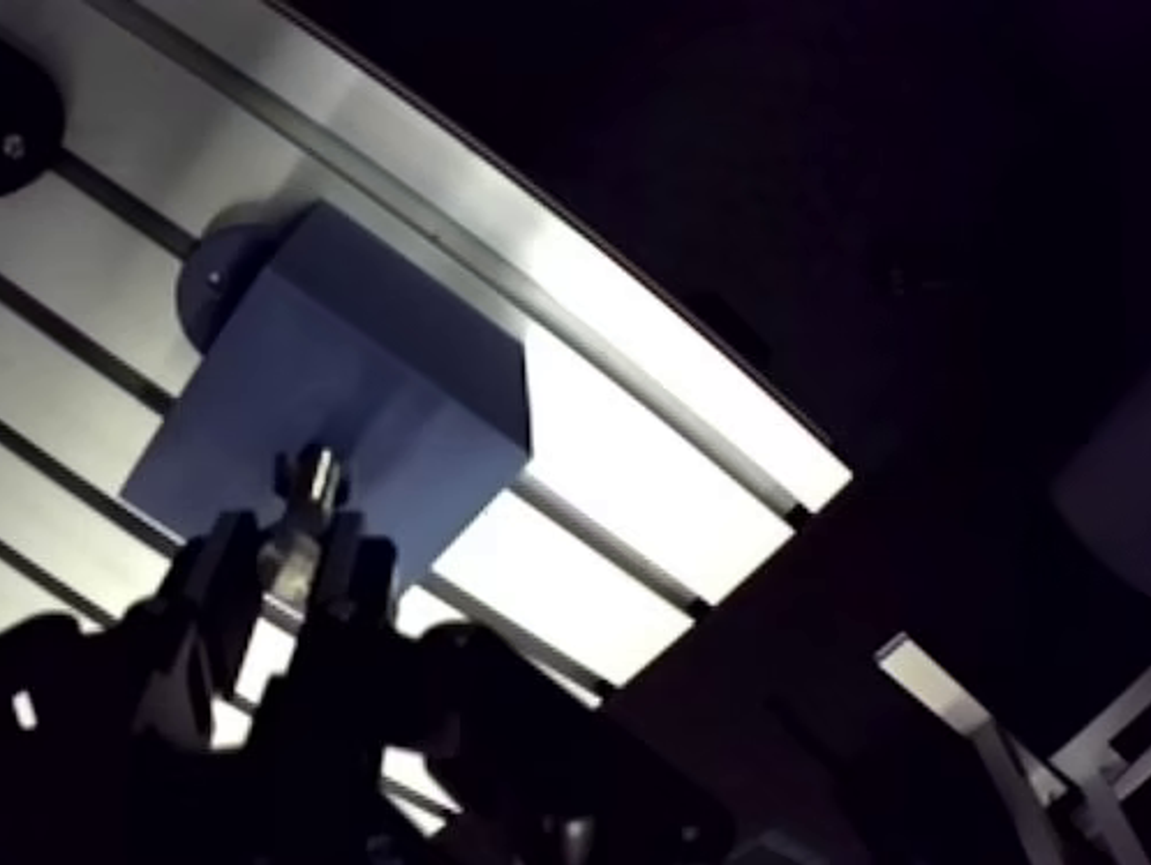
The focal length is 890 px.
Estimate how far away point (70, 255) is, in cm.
25.6
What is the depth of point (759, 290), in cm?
118.3
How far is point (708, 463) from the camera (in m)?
0.281
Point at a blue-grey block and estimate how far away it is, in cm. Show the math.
Pixel: (359, 366)
Endpoints: (212, 342), (472, 515)
Size in the image = √((472 − 212)² + (515 − 342)²) = 312 px
Real size ≈ 7.2 cm
Depth = focal length × real size / size in the image = 890 × 7.2 / 312 = 20.5 cm
